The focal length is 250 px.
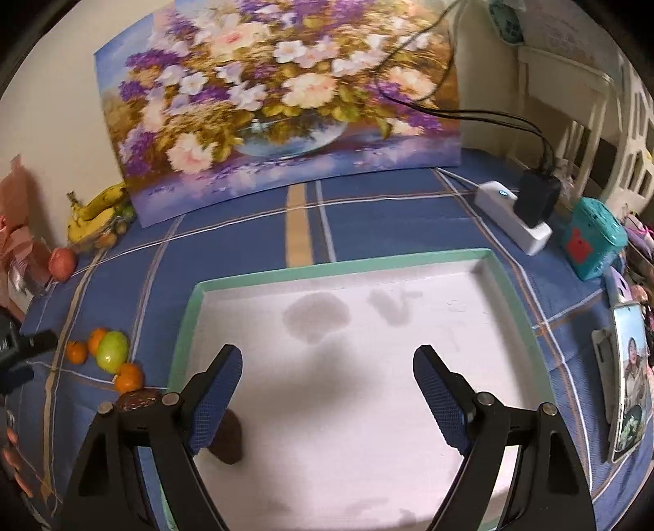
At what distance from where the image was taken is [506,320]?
0.18 metres

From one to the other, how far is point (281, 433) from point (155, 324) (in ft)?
0.61

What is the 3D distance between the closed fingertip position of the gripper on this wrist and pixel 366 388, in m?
0.07

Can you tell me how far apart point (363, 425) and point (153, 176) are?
1.466 ft

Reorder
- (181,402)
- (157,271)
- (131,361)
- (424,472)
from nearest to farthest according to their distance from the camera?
1. (181,402)
2. (424,472)
3. (131,361)
4. (157,271)

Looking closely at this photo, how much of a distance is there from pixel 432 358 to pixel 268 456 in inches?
5.44

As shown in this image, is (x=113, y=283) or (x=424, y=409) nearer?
(x=424, y=409)

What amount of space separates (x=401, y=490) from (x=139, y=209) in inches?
20.61

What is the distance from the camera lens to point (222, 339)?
0.21m

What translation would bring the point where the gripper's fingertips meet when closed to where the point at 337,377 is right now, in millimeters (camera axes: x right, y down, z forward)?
(7, 37, 51)

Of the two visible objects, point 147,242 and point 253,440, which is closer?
point 253,440

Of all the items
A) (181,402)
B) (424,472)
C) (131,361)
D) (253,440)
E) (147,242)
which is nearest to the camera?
(181,402)

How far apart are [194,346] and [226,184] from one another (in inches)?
10.26

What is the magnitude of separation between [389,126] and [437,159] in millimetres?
99

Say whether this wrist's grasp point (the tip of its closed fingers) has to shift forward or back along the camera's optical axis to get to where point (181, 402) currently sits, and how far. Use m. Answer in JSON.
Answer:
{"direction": "back", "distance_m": 0.063}

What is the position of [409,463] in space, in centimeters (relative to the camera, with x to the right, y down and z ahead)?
(5.7, 12.5, 13.1)

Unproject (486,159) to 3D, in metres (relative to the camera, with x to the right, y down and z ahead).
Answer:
(0.319, -0.240, 0.381)

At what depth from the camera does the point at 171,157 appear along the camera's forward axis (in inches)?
12.05

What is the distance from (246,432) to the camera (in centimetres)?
15.8

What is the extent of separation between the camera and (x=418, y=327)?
0.643ft

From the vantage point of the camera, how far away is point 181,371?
0.17 meters

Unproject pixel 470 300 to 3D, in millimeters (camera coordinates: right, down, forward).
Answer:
(133, 19, 203)

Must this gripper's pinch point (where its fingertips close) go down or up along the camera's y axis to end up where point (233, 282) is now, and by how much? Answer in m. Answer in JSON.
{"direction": "up", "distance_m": 0.035}

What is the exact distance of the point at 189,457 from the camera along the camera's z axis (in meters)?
0.05

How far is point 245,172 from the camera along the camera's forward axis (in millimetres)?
342

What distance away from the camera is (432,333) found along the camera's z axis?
0.627ft

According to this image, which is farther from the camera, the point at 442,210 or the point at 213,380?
the point at 442,210
